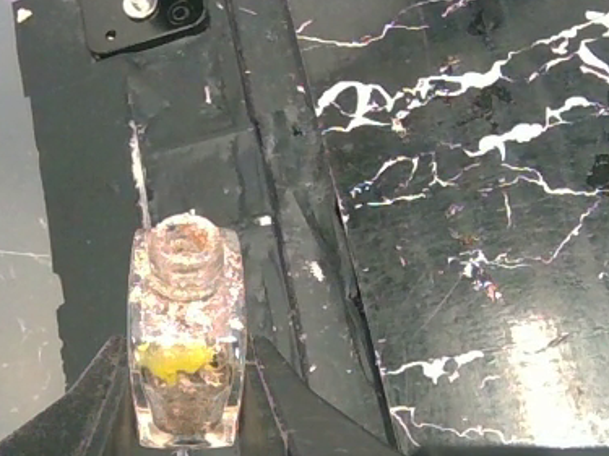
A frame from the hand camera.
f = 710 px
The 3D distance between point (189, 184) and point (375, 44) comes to 11.7 cm.
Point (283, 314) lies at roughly 33.8 cm from the camera.
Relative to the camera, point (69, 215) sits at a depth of 36.0 cm.
